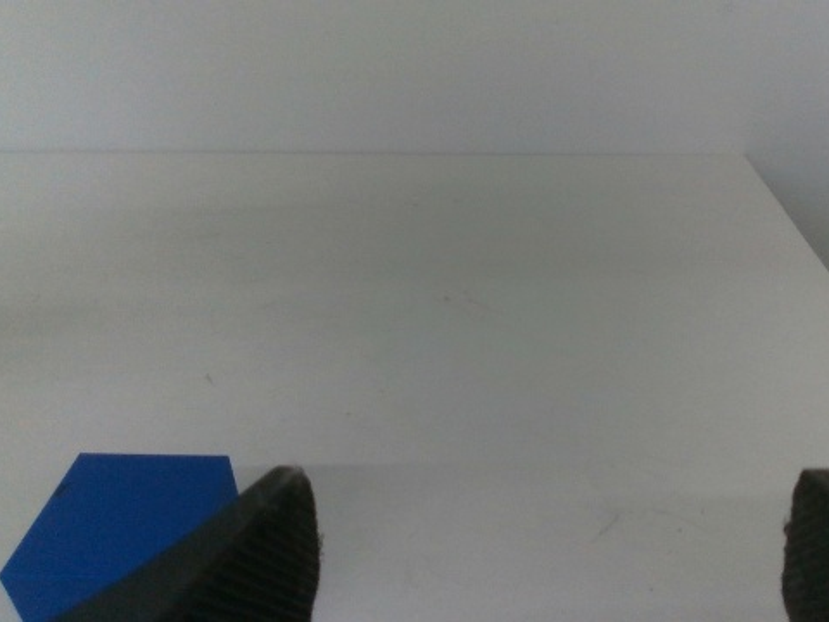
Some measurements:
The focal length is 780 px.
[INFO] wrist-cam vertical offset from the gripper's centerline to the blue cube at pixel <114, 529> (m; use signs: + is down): +0.07
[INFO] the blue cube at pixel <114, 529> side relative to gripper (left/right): left
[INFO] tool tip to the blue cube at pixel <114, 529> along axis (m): 0.10
